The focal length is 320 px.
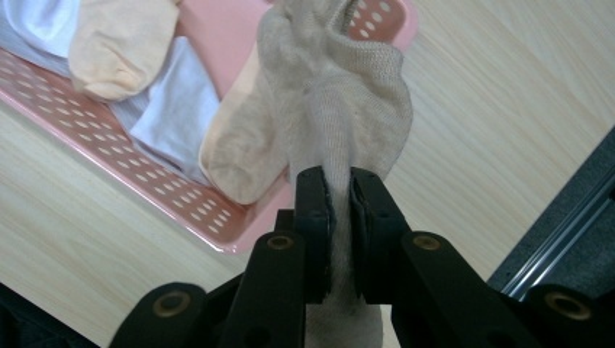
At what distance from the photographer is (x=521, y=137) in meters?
0.313

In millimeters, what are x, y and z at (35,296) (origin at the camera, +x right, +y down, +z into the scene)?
(-247, 112, 285)

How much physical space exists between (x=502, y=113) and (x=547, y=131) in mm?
52

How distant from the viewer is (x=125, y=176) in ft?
0.670

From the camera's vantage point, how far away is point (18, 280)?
0.283 m

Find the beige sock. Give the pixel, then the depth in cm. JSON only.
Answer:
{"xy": [341, 109], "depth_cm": 12.8}

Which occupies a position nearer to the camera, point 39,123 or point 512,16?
point 39,123

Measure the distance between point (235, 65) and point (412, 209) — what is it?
215mm

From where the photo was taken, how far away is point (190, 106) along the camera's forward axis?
26.5 cm

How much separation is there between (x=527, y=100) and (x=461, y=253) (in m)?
0.165

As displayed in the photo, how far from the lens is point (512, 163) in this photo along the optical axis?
315 mm

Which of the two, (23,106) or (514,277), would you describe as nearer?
(23,106)

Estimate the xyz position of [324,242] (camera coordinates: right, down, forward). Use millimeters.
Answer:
(4, 17, 79)

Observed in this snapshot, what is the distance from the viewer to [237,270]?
299 mm

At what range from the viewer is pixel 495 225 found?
0.318 metres

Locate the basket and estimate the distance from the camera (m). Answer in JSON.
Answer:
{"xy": [180, 203], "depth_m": 0.224}

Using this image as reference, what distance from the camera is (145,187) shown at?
0.690ft

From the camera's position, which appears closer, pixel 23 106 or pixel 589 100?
pixel 23 106

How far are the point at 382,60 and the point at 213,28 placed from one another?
0.674ft
